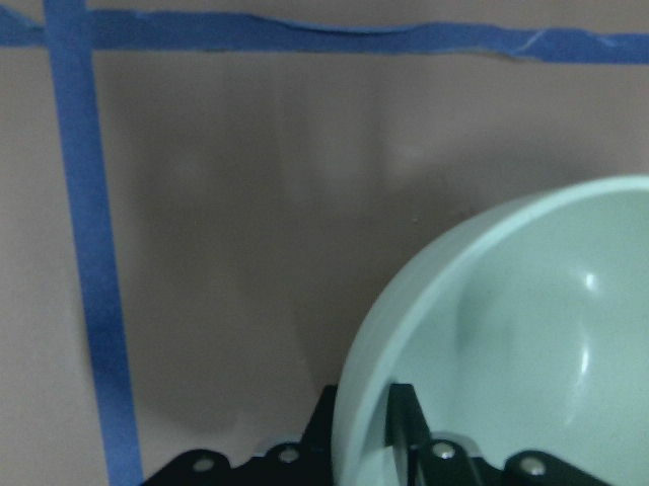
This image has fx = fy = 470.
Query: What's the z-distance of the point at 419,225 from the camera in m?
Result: 0.153
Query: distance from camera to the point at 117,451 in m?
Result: 0.145
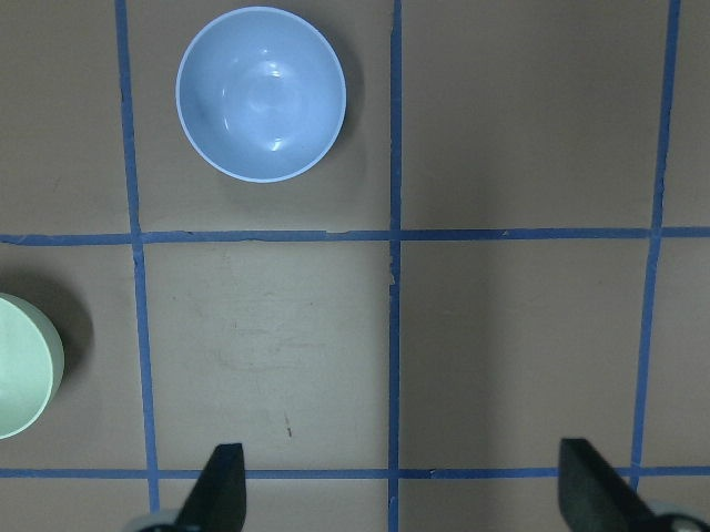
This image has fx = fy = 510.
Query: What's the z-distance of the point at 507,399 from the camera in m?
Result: 0.503
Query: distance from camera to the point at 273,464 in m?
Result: 0.516
